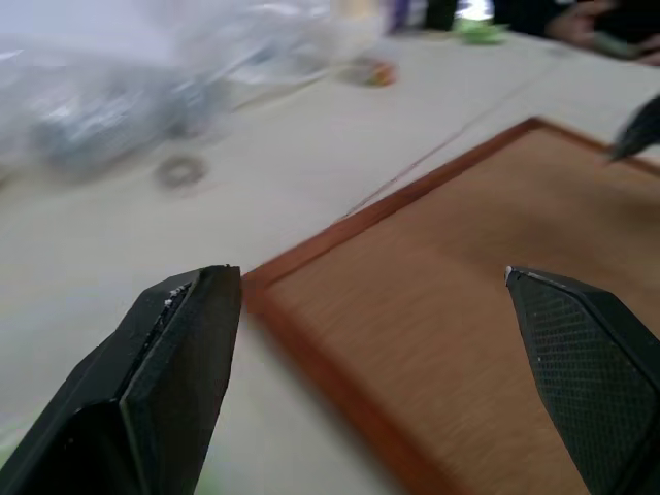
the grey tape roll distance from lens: 37.9 cm
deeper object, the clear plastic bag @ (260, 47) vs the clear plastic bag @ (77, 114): The clear plastic bag @ (260, 47)
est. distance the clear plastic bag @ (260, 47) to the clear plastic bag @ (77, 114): 21.7 cm
